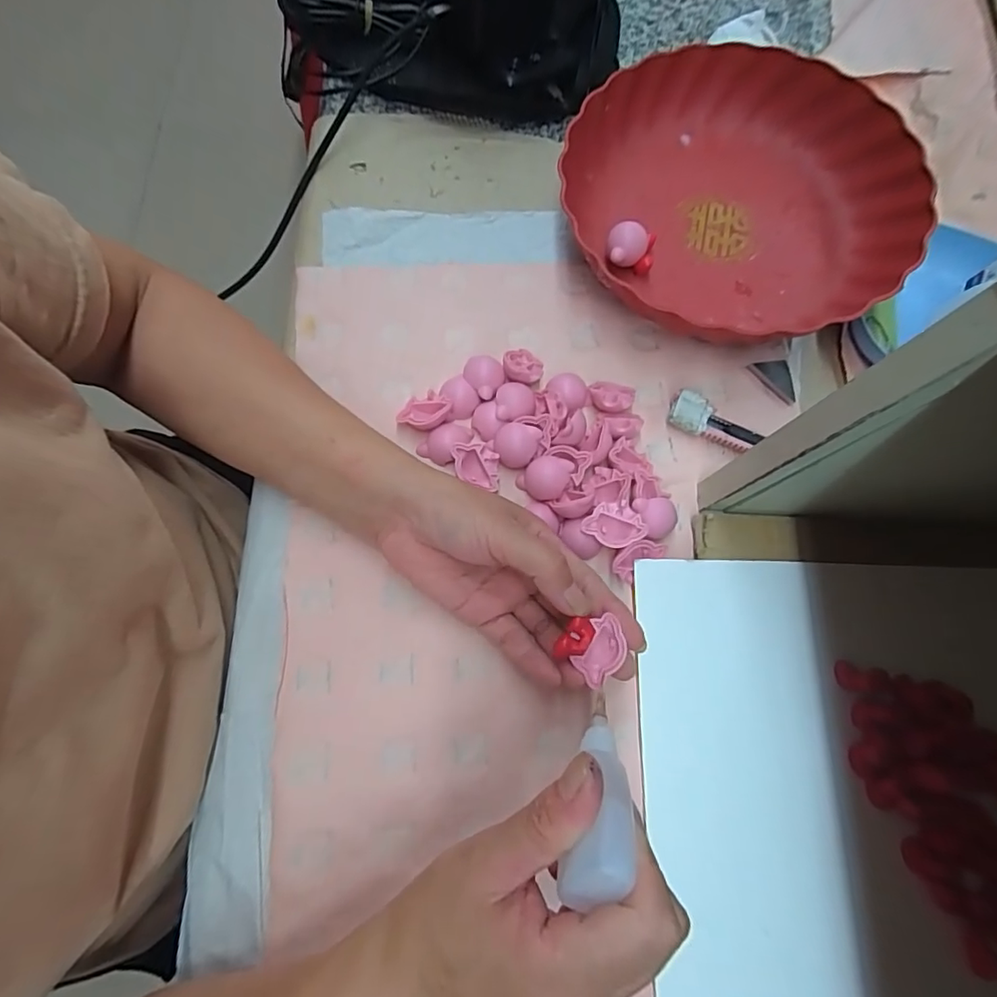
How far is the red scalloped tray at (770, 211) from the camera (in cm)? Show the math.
Opposite edges: (561, 192), (935, 192)
True span ≈ 27.5 cm
Span in pixels = 935 - 561 = 374 px
Focal length ≈ 530 px
Depth = focal length · true span / span in pixels = 530 · 27.5 / 374 = 39.0 cm
